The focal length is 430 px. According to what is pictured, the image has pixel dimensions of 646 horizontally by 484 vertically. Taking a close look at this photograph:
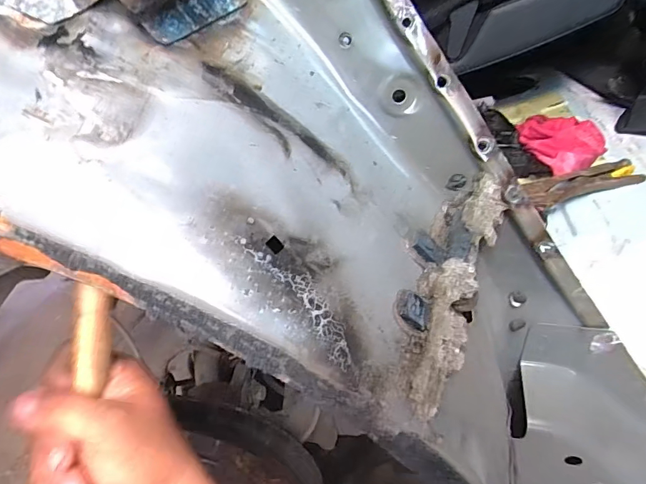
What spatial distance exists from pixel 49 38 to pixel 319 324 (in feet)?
0.73

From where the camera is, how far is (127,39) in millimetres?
266

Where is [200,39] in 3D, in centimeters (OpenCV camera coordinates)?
(-8.1, -13.5, 29.0)

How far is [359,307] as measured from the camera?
256 millimetres

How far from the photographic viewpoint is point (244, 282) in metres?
0.23

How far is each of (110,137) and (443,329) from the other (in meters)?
0.23

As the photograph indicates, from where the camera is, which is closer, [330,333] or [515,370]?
[330,333]

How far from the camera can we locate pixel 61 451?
0.900ft

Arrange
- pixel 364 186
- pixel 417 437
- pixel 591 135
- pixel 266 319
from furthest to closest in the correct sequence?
1. pixel 591 135
2. pixel 364 186
3. pixel 417 437
4. pixel 266 319

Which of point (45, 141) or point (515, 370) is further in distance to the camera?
point (515, 370)

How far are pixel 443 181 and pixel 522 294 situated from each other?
0.13 metres

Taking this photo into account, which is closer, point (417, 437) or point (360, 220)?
point (417, 437)

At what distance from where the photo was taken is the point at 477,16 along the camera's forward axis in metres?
0.81

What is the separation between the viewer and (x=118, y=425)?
0.27m

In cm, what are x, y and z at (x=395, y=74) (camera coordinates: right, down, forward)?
(5.3, -12.3, 32.0)

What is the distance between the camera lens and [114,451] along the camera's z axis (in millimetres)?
271

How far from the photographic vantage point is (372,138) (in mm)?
343

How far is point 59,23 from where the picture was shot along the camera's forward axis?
25.4 cm

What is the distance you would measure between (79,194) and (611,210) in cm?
61.1

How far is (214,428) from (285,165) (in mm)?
449

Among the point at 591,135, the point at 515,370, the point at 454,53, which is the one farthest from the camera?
the point at 454,53

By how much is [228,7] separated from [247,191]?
0.484 ft

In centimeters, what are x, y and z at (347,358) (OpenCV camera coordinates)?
(1.4, 6.4, 23.8)
